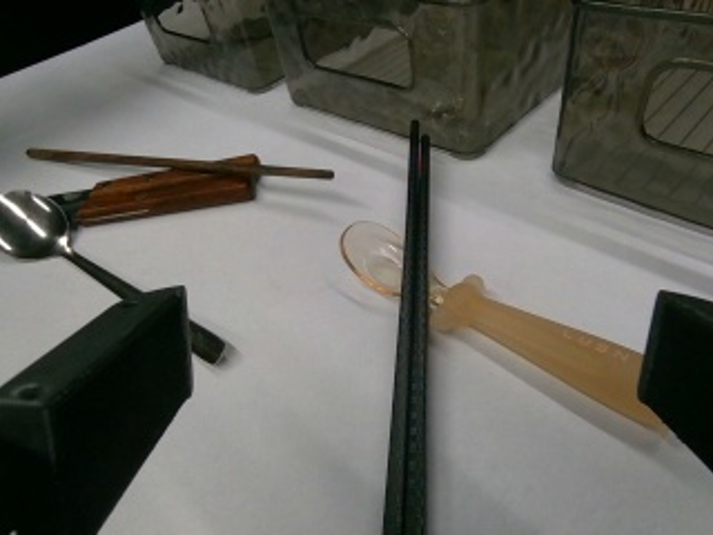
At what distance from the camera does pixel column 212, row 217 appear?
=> about 25.1 cm
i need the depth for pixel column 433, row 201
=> about 22.8 cm
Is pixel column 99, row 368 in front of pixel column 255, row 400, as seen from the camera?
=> yes
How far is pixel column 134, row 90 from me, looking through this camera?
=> about 40.0 cm
